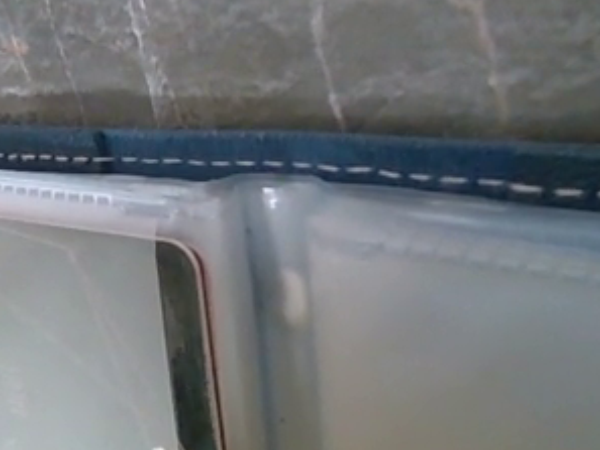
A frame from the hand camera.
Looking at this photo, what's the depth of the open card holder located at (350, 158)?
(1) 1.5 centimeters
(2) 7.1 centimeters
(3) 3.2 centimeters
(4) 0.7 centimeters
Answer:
(2)
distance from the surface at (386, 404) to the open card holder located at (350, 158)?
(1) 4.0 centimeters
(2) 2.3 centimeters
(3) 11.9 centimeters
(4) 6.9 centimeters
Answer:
(2)
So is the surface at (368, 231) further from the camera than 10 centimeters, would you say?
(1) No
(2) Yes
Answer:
(1)
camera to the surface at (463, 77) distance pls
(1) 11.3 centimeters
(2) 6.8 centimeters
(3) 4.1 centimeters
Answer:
(2)
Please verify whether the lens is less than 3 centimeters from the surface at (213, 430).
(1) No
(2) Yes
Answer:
(1)
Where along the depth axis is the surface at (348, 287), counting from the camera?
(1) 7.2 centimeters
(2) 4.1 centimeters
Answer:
(1)
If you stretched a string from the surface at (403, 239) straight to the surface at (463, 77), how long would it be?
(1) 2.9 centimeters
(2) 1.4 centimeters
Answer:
(2)
